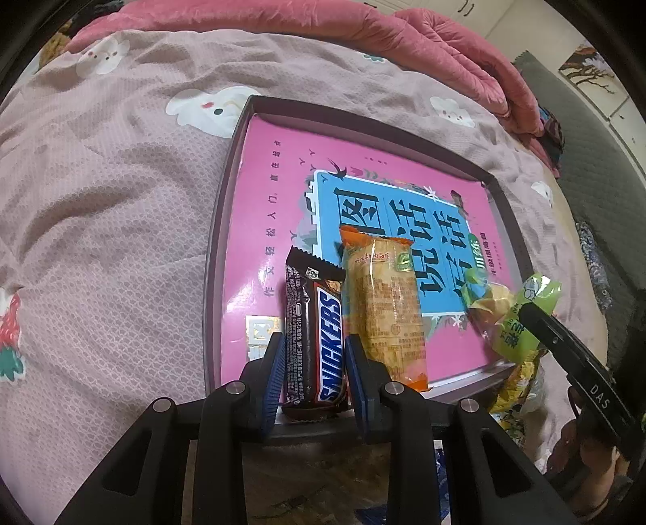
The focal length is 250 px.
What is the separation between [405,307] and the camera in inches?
5.36

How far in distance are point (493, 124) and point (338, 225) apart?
0.447 metres

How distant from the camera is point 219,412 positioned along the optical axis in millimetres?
63

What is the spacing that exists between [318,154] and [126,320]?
0.183m

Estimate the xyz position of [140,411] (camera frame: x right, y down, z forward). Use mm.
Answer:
(-89, 67, 87)

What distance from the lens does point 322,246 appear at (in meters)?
0.160

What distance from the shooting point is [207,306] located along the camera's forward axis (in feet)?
0.325

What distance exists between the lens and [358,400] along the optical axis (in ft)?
0.257

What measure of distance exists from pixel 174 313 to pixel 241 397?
0.232 ft

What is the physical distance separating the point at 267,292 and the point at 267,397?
0.070 metres

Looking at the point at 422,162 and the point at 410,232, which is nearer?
the point at 410,232

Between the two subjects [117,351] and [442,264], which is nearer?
[117,351]

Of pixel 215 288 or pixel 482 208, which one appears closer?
pixel 215 288

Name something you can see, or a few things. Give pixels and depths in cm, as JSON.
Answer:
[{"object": "green packet", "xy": [513, 318], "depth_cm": 15.5}, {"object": "tray", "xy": [218, 250], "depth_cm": 11.9}, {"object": "orange snack pack", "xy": [385, 311], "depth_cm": 13.1}]

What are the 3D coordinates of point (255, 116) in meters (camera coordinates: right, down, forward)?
(-0.052, -0.133, 0.171)

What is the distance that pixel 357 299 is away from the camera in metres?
0.139

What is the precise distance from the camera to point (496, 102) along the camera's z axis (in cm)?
49.1

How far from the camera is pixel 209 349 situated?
96 millimetres
